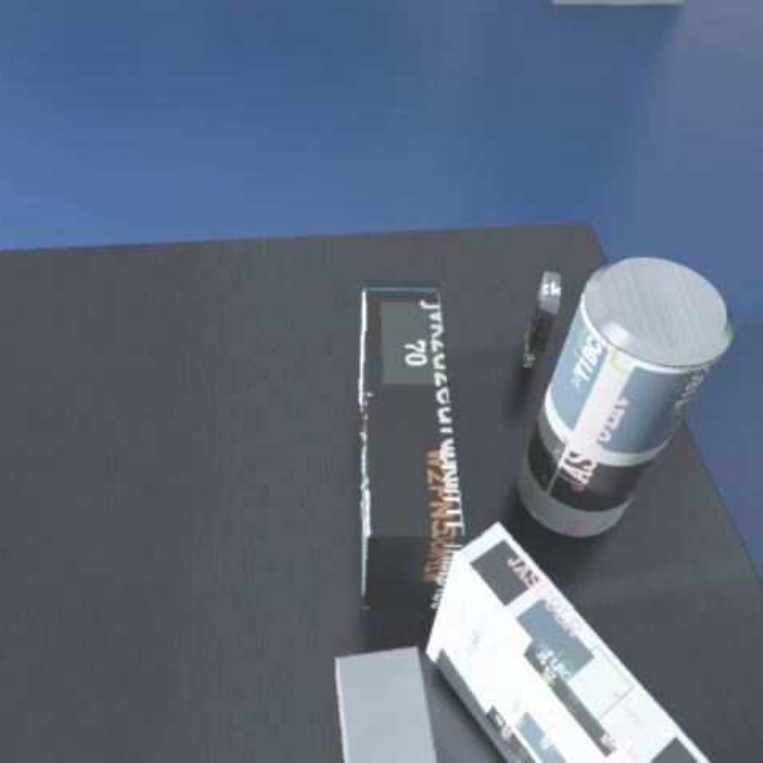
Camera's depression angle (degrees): 51
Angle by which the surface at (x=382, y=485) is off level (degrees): 0
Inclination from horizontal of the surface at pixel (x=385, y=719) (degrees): 0
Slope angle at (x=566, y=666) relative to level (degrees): 1
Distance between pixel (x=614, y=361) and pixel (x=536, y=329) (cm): 13.5
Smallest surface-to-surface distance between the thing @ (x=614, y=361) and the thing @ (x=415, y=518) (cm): 4.1
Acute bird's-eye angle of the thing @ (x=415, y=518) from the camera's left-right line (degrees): 88
